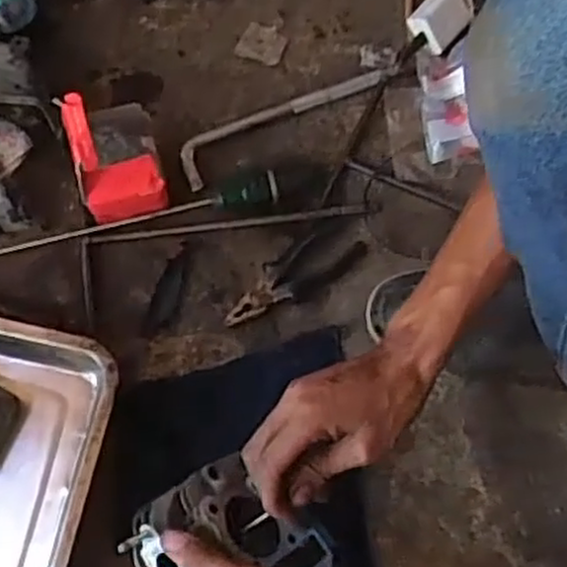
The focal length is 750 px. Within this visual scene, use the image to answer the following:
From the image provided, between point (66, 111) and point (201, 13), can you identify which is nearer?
point (66, 111)

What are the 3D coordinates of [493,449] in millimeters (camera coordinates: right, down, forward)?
(190, 151, 684)

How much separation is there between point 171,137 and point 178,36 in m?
0.136

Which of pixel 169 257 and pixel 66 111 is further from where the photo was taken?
pixel 169 257

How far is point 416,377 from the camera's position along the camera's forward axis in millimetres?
525

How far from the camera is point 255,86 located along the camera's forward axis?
0.818m

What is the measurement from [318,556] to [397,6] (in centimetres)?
61.8

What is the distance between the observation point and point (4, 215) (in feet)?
2.394

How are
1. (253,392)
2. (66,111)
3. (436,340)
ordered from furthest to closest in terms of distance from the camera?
(253,392)
(66,111)
(436,340)

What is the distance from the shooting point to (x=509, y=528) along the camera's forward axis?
663 millimetres

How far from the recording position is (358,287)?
0.744 meters

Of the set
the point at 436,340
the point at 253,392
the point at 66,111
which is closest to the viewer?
the point at 436,340

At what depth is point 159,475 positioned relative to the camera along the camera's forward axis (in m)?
0.694

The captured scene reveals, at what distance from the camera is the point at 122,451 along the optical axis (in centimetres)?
69.2

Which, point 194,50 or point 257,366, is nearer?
point 257,366

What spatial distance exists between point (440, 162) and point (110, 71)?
37.0cm

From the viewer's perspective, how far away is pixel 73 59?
0.856 metres

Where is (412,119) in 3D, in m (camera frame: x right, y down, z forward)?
(0.134, -0.171, 0.798)

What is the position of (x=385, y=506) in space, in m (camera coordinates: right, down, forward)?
(0.093, 0.203, 0.678)

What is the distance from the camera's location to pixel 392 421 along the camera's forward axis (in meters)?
0.515

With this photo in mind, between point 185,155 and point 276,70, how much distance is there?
0.475 ft

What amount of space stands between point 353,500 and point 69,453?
26.3cm

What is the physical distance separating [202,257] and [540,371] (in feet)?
1.084
